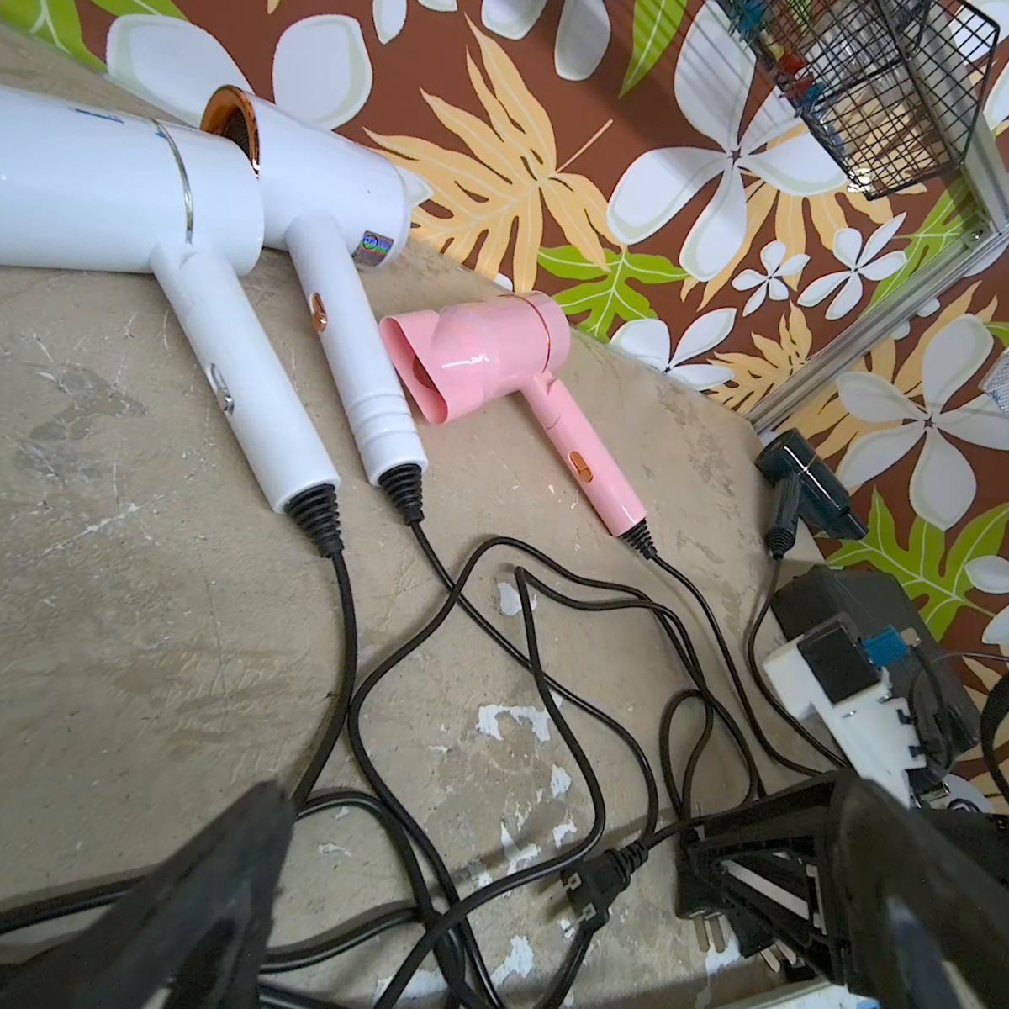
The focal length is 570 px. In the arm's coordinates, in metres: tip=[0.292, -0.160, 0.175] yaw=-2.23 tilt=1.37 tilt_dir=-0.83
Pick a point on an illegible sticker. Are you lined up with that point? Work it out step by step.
Illegible sticker: pixel (374, 246)
Spot straight below the gripper: (250, 980)
Error right in the picture ~ -0.082 m, after correcting for the viewing angle (in raw pixels, the point is right of the landing spot)
Error up in the picture ~ 0.355 m
Picture right, in the arm's axes = (cos(yaw), sin(yaw)) = (cos(-2.23), sin(-2.23)) = (-0.612, -0.790)
Picture up, in the arm's axes = (-sin(yaw), cos(yaw)) = (0.790, -0.612)
Move = error right * picture right + error up * picture up = -0.082 * (-0.612, -0.790) + 0.355 * (0.790, -0.612) = (0.331, -0.152) m
Goal = tip + move = (0.292, -0.160) + (0.331, -0.152) = (0.623, -0.312) m
Length of the move = sqrt(0.331**2 + (-0.152)**2) = 0.364 m
Lined up (within 0.02 m)? 0.364 >= 0.02, so no
